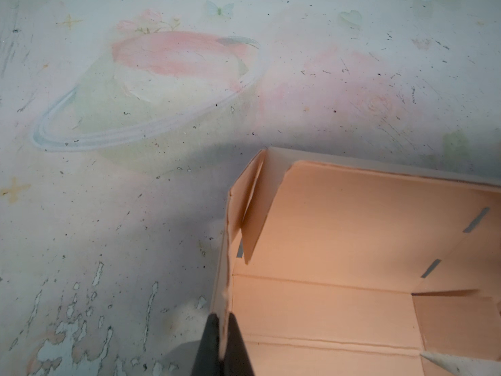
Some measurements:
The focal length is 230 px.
L/R offset to the box at pixel (385, 270) - Right: 12 centimeters
the box at pixel (385, 270) depth - 17 centimeters
